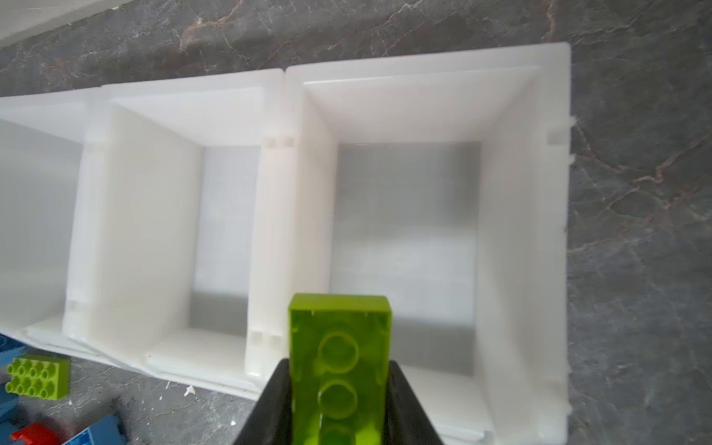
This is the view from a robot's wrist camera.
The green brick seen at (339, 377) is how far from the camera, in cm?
I'd say 8.0 centimeters.

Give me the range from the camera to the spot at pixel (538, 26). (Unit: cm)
Close to 18.4 centimeters.

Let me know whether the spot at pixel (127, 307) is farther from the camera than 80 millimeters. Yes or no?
Yes.

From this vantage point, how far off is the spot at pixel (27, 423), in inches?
Approximately 9.5 inches.

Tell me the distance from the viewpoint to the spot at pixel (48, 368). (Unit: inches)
Approximately 9.0 inches.

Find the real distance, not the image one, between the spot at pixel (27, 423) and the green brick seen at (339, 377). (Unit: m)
That's roughly 0.393 meters.

